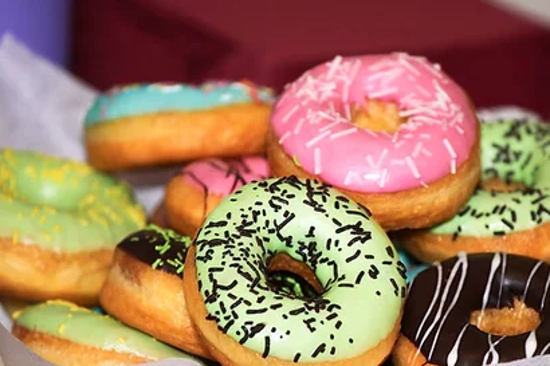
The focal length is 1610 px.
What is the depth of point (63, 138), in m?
0.772
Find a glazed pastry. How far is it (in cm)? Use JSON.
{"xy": [31, 221], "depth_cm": 63.8}
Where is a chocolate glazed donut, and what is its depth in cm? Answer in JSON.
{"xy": [495, 288], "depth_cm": 62.0}
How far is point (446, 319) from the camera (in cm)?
60.0
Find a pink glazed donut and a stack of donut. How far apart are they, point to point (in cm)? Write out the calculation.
Pink glazed donut: pixel (381, 137), depth ≈ 63.5 cm
Stack of donut: pixel (297, 231), depth ≈ 60.1 cm
Offset across the image ≈ 5.0 cm
Depth offset = 63.5 - 60.1 = 3.4 cm
Total distance = √(offset across the image² + depth offset²) = √(5.0² + 3.4²) = 6.0 cm
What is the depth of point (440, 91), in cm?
66.3
